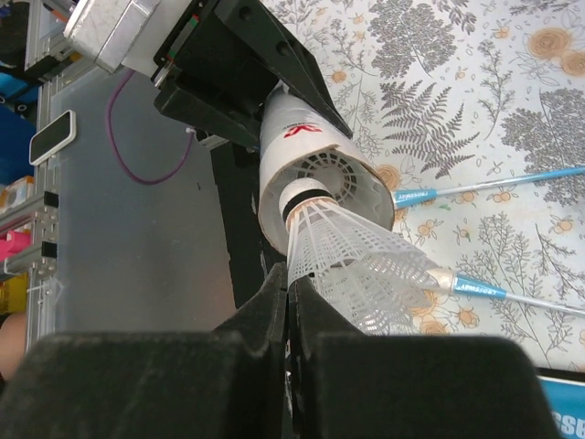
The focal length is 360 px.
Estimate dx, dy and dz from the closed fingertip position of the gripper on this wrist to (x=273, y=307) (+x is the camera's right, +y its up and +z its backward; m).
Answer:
(-0.004, -0.003, 0.055)

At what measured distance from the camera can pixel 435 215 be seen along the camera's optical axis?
411 mm

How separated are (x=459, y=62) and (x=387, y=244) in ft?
1.326

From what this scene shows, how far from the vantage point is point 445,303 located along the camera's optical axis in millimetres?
385

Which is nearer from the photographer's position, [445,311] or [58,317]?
[445,311]

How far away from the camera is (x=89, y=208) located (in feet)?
2.236

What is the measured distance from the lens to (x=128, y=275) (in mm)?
596

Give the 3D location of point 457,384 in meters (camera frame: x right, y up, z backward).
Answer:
(0.014, -0.014, -0.031)

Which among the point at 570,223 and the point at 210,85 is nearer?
the point at 210,85

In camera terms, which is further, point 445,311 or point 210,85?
point 445,311

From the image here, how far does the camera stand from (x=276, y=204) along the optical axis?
0.176m

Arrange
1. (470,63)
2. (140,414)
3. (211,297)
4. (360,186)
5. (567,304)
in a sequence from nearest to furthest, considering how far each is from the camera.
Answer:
(140,414) < (360,186) < (567,304) < (470,63) < (211,297)

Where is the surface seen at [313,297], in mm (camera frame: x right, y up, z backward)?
(6, -21, -102)

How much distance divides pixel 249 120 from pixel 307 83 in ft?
0.180

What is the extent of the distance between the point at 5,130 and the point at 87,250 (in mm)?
1838

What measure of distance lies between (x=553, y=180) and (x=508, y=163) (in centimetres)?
4.6

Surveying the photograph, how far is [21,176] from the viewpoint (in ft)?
6.736

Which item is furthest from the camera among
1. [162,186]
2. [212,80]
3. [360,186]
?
[162,186]

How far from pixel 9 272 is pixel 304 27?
72.7 centimetres

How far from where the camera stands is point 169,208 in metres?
0.589

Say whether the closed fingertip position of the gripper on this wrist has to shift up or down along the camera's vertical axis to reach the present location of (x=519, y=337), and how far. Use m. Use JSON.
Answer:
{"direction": "down", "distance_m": 0.093}

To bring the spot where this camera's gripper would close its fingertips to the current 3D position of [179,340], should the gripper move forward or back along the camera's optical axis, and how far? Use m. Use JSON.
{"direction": "back", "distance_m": 0.116}

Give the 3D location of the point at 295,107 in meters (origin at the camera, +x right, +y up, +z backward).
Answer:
(0.002, 0.073, -0.227)

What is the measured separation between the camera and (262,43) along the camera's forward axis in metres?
0.220

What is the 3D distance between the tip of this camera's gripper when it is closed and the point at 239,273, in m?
0.363

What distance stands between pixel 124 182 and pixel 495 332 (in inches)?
24.38

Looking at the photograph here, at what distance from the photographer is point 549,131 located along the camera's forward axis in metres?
0.383
